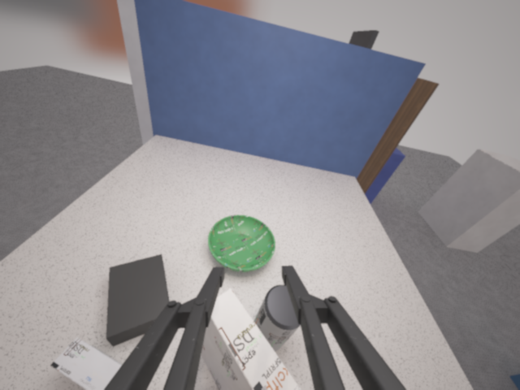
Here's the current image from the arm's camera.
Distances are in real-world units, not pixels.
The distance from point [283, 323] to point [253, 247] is 24.0 cm.
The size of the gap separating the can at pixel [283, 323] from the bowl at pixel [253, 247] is 7.4 cm.
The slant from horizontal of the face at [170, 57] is 90 degrees.
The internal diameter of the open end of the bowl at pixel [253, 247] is 15.5 cm.
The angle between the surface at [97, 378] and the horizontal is 0 degrees.
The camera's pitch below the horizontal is 38 degrees.
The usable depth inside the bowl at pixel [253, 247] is 3.6 cm.
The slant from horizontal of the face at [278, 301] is 0 degrees.
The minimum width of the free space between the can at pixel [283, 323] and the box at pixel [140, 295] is 14.4 cm.
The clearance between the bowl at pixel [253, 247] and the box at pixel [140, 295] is 9.4 cm.
